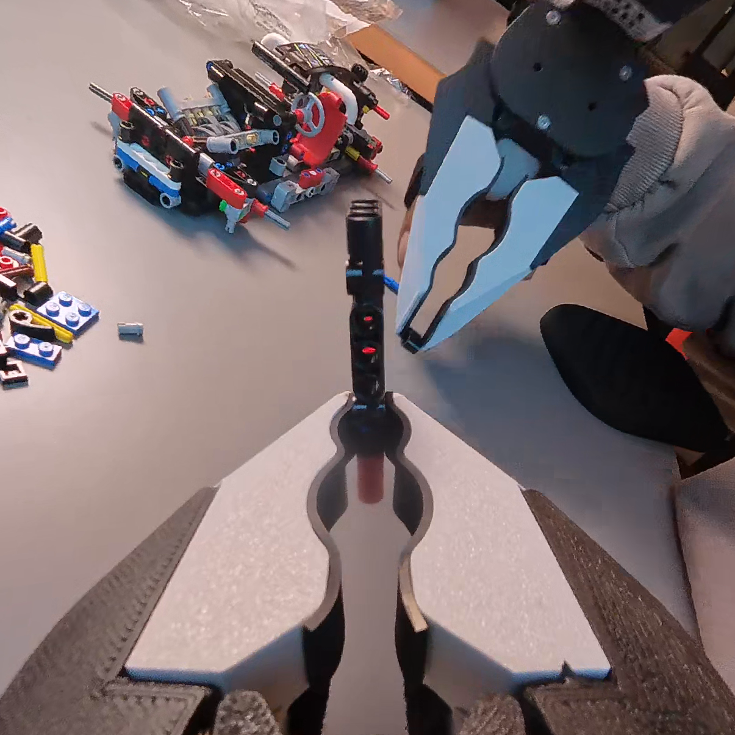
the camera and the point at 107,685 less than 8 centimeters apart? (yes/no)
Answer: yes
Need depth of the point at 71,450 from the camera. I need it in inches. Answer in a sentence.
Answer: The point at 71,450 is at a depth of 6.7 inches.
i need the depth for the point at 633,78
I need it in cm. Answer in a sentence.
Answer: The camera is separated from the point at 633,78 by 24.6 centimeters.
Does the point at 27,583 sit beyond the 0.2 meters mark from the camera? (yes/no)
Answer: no
